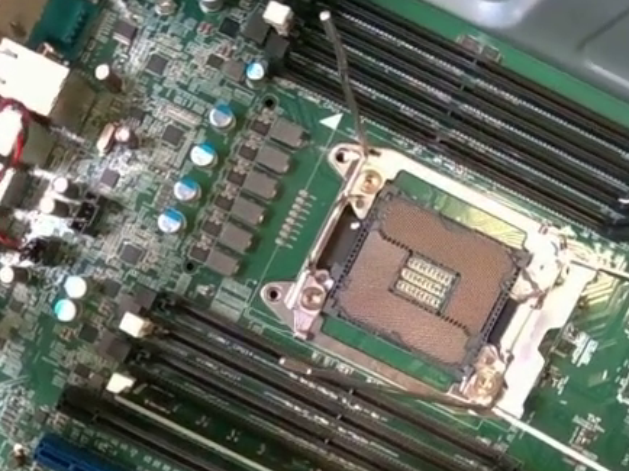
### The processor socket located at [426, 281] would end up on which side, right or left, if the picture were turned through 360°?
right

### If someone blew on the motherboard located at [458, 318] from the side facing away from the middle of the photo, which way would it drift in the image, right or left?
left

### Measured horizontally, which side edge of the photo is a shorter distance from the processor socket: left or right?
right

